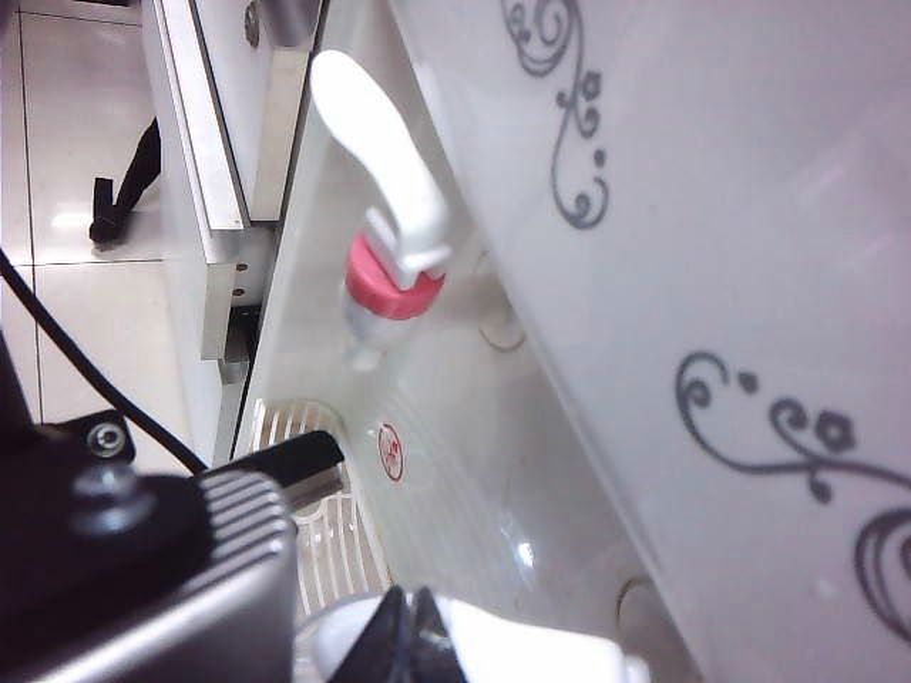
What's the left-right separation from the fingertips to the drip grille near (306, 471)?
left 2.7 centimetres
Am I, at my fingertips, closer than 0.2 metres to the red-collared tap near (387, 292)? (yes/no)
yes
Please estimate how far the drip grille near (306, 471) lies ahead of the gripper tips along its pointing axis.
4.6 centimetres
